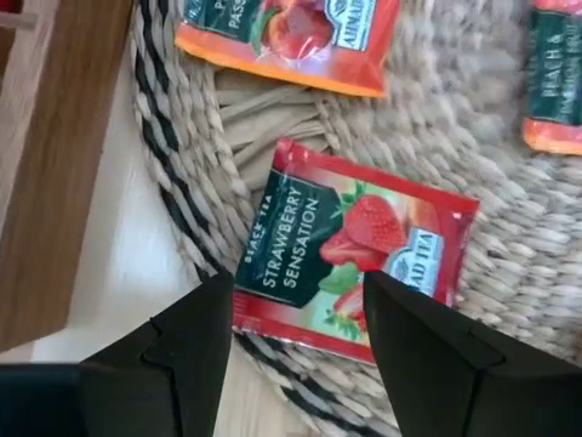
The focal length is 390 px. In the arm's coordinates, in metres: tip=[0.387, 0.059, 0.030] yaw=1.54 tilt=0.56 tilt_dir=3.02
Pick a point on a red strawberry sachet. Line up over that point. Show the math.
Red strawberry sachet: pixel (357, 253)
Spot straight below the gripper: (291, 293)
Error right in the image ≈ 0.024 m
Error up in the image ≈ 0.014 m
Image right, in the arm's axes = (cos(yaw), sin(yaw)) = (cos(1.54), sin(1.54)) = (0.031, 1.000)
Image up, in the arm's axes = (-sin(yaw), cos(yaw)) = (-1.000, 0.031)
Move = error right × image right + error up × image up = 0.024 × (0.031, 1.000) + 0.014 × (-1.000, 0.031) = (-0.013, 0.024) m
Goal = tip + move = (0.387, 0.059) + (-0.013, 0.024) = (0.374, 0.083) m
Length of the move = √((-0.013)² + 0.024²) = 0.027 m
Lined up before the move (within 0.02 m)? 0.027 ≥ 0.02, so no
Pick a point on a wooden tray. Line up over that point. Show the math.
Wooden tray: pixel (20, 182)
Spot straight below the gripper: (291, 293)
Error right in the image ≈ -0.076 m
Error up in the image ≈ 0.029 m
Image right, in the arm's axes = (cos(yaw), sin(yaw)) = (cos(1.54), sin(1.54)) = (0.031, 1.000)
Image up, in the arm's axes = (-sin(yaw), cos(yaw)) = (-1.000, 0.031)
Move = error right × image right + error up × image up = -0.076 × (0.031, 1.000) + 0.029 × (-1.000, 0.031) = (-0.031, -0.075) m
Goal = tip + move = (0.387, 0.059) + (-0.031, -0.075) = (0.356, -0.016) m
Length of the move = √((-0.031)² + (-0.075)²) = 0.081 m
Lined up before the move (within 0.02 m)? 0.081 ≥ 0.02, so no
